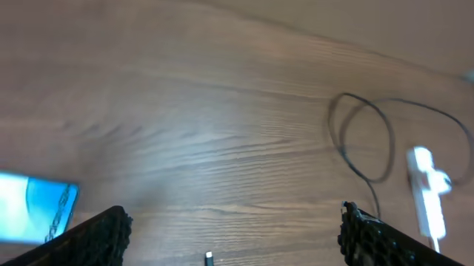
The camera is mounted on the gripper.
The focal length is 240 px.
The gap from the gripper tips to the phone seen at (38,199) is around 32.2 centimeters.
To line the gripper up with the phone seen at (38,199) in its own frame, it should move 24.7 centimeters to the left and 13.3 centimeters down.
